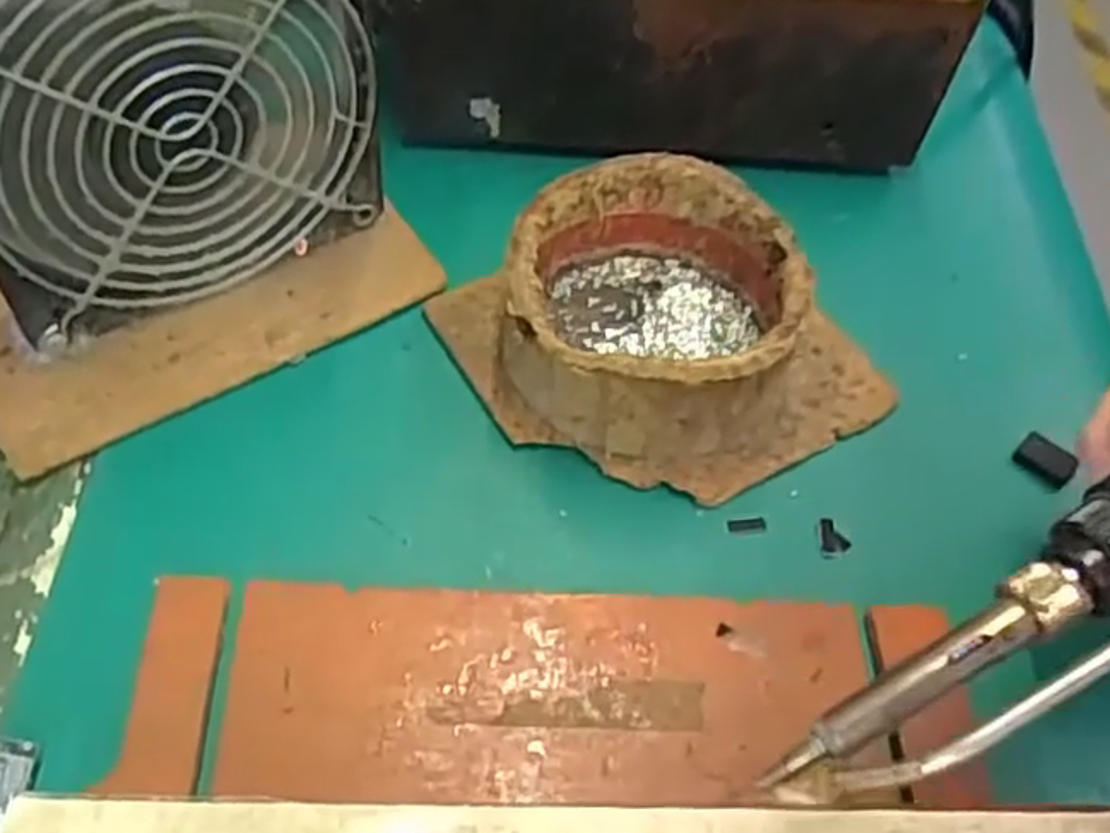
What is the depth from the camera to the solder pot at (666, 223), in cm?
29.5
